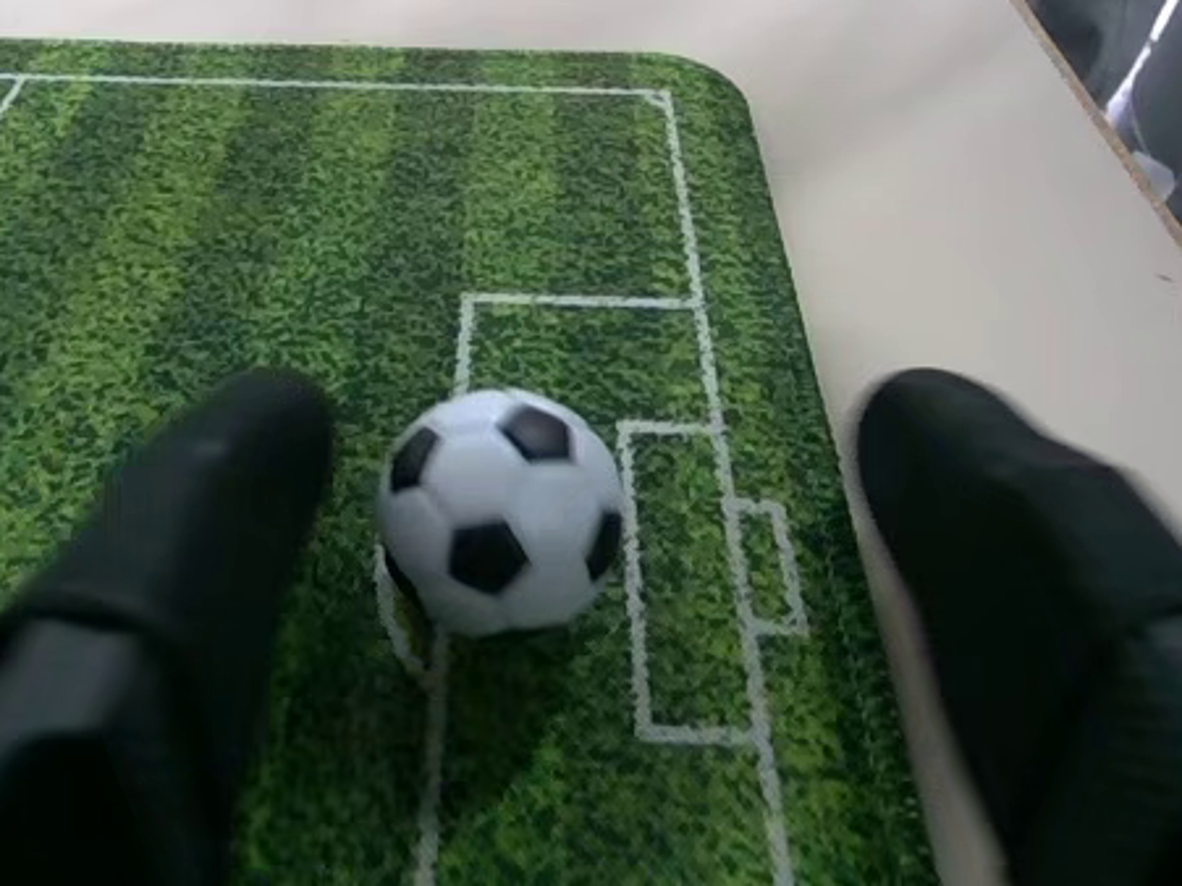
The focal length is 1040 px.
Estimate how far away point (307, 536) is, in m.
0.103
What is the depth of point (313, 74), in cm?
17.2
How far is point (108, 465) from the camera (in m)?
0.115
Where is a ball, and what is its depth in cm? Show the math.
Position in the image: (501, 494)
Endpoints: (378, 513), (619, 513)
Apparent span = 619 − 378 = 241 px
Real span ≈ 2.2 cm
Depth = focal length × real span / apparent span = 1040 × 2.2 / 241 = 9.5 cm
